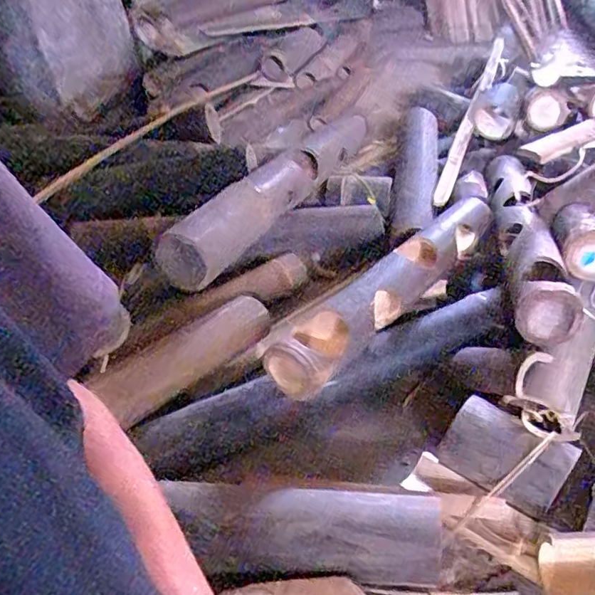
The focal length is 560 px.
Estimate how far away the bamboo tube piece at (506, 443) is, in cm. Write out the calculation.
Endpoints: (451, 422), (562, 486)
Real size ≈ 13.6 cm
Apparent size = sqrt((562 - 451)^2 + (486 - 422)^2) = 128 px
Distance from the camera = focal length * real size / apparent size = 560 * 13.6 / 128 = 59.5 cm
